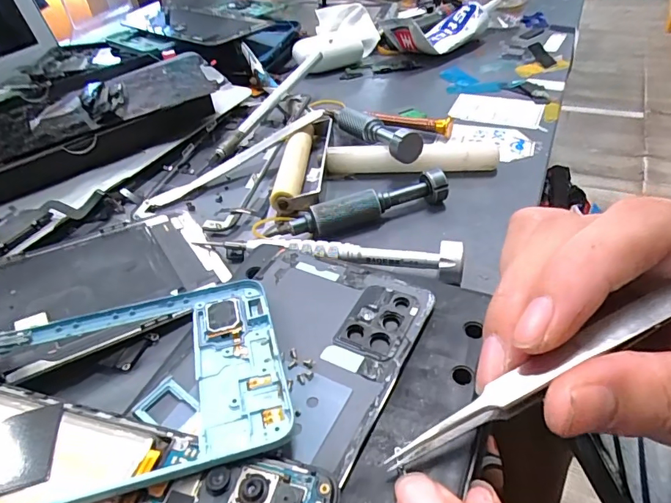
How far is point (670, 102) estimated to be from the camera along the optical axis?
5.696 ft

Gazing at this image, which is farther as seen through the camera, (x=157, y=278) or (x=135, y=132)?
(x=135, y=132)

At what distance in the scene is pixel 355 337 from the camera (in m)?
0.165

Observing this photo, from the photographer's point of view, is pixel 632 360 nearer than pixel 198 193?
Yes

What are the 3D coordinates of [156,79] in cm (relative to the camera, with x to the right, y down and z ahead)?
(-12.6, -12.1, 32.1)

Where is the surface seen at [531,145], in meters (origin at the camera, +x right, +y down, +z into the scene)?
(0.120, -0.065, 0.279)

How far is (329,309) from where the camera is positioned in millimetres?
176

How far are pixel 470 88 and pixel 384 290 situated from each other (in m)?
0.237

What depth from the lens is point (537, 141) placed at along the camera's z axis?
280mm

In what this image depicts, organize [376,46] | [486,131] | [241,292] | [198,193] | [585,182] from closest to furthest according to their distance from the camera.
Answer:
[241,292]
[198,193]
[486,131]
[376,46]
[585,182]

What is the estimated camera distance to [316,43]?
39.7 centimetres

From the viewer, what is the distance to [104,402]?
0.569ft

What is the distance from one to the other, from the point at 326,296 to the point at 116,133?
0.190 metres

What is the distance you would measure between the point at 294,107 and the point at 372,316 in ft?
0.673

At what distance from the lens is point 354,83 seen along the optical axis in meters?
0.382

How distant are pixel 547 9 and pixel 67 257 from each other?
0.494 m

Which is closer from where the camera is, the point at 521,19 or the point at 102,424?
the point at 102,424

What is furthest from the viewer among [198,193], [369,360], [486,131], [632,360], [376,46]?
[376,46]

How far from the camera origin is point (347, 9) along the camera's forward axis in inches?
16.89

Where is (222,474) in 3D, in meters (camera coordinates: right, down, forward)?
(-0.030, 0.060, 0.122)

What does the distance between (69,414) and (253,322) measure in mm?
63

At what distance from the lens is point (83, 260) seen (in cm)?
21.6

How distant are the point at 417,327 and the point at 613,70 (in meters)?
2.302
